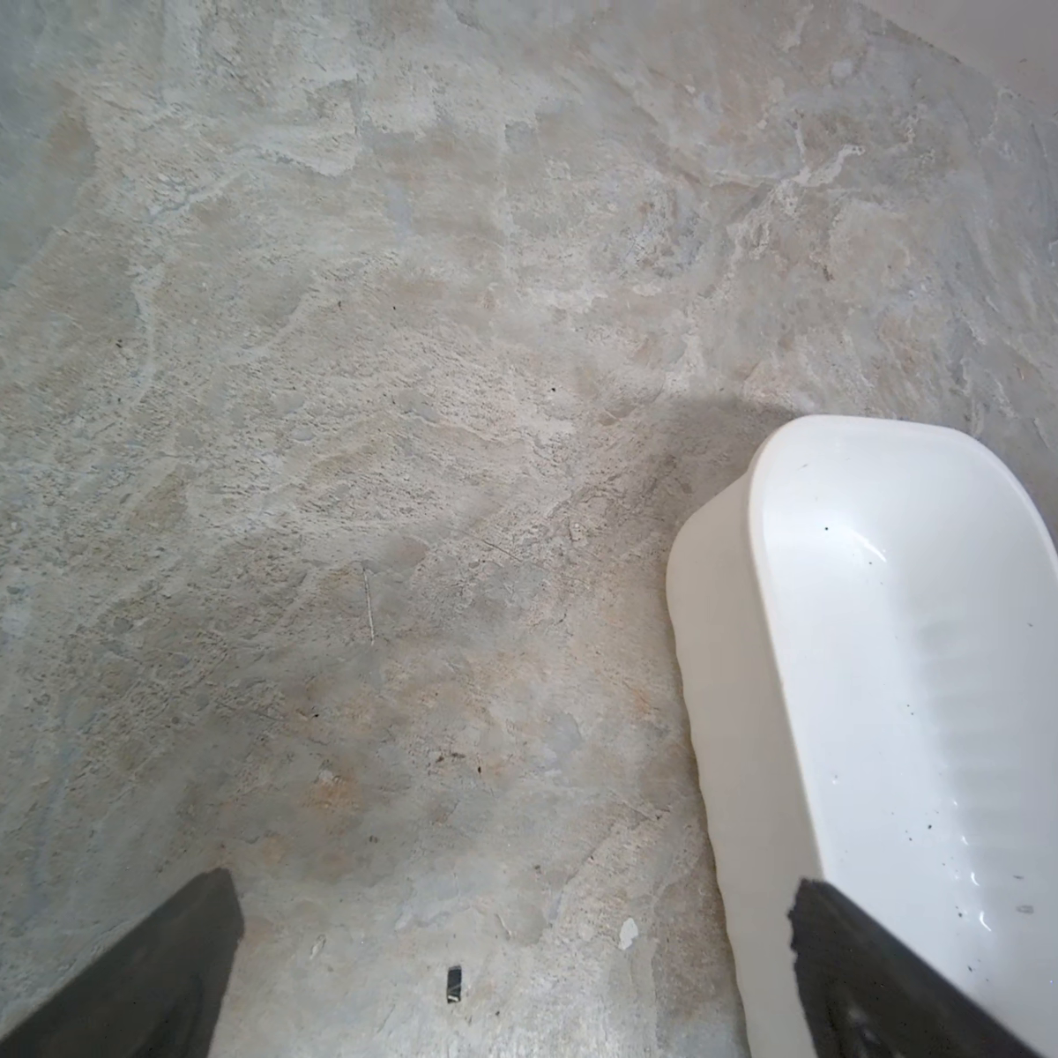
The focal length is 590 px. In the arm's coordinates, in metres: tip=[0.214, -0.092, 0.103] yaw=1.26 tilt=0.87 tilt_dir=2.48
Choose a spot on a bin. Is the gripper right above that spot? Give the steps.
Bin: at (933, 685)
Where the gripper would land: (404, 812)
Error right in the picture ≈ 0.245 m
Error up in the picture ≈ 0.045 m
Picture right, in the arm's axes = (cos(yaw), sin(yaw)) = (cos(1.26), sin(1.26)) = (0.306, 0.952)
Picture up, in the arm's axes = (-sin(yaw), cos(yaw)) = (-0.952, 0.306)
Move = error right · picture right + error up · picture up = 0.245 · (0.306, 0.952) + 0.045 · (-0.952, 0.306) = (0.032, 0.247) m
New position = tip + move = (0.214, -0.092) + (0.032, 0.247) = (0.246, 0.155) m
Length of the move = √(0.032² + 0.247²) = 0.249 m
Lined up (within 0.02 m)? 0.249 ≥ 0.02, so no
